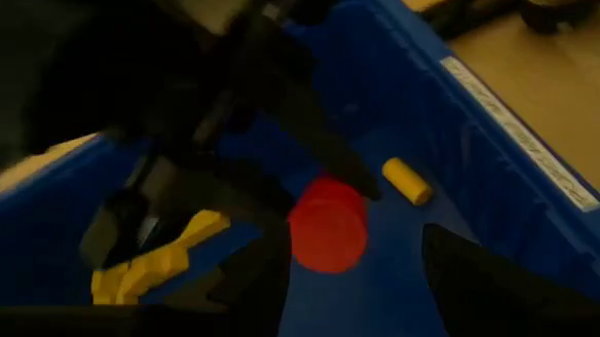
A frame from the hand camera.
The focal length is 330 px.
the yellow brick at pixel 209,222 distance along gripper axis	32.2cm
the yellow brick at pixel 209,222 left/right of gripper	left
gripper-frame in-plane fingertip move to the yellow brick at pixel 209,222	left 18.3cm, down 16.1cm
